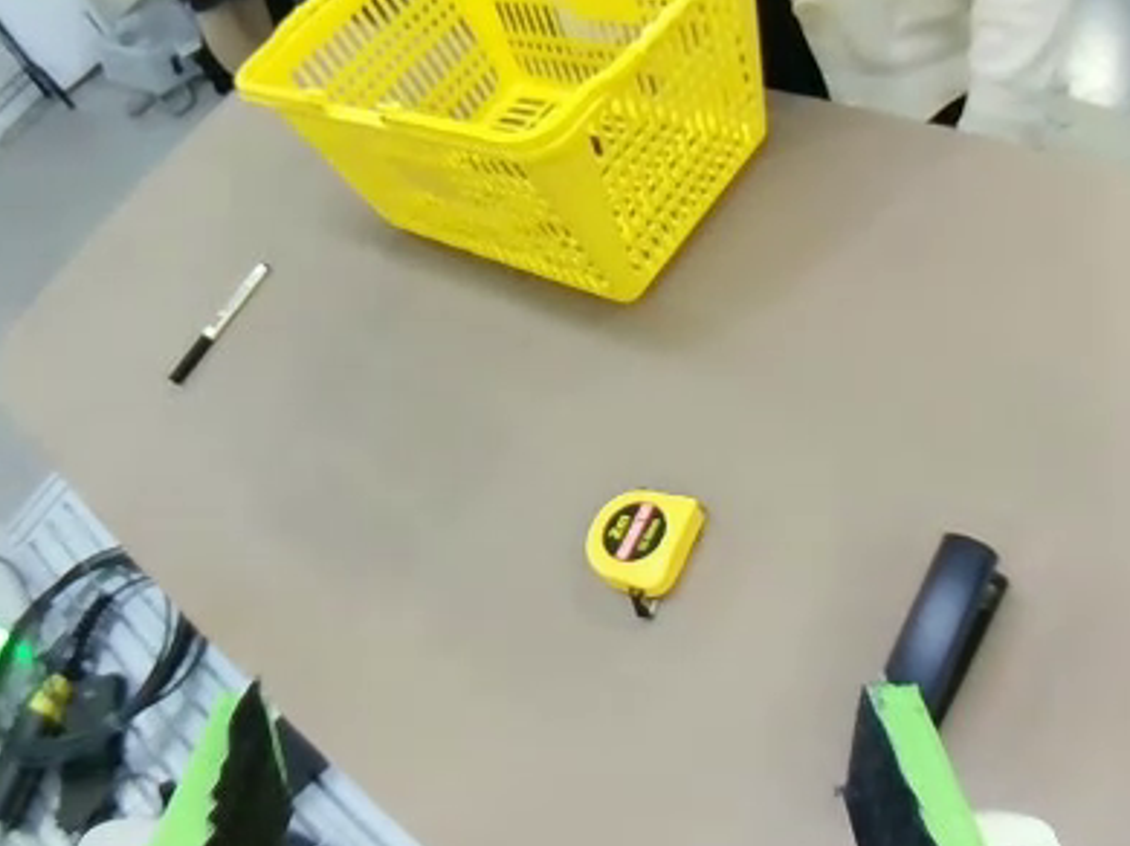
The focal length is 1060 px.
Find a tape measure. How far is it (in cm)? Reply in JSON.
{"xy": [641, 543], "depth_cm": 58.2}
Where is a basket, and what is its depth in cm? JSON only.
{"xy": [525, 73], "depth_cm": 90.8}
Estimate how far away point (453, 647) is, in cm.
66.6
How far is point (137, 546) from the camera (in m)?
0.882
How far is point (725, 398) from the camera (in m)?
0.671
